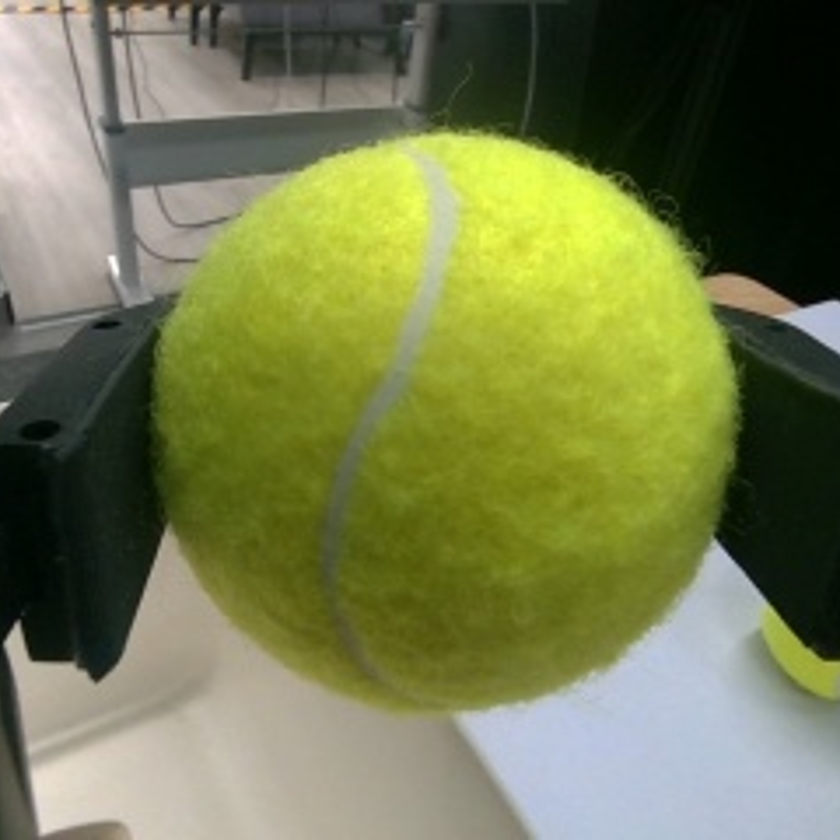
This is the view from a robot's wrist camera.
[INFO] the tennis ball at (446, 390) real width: 2.7 in
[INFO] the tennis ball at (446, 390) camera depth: 2.9 in
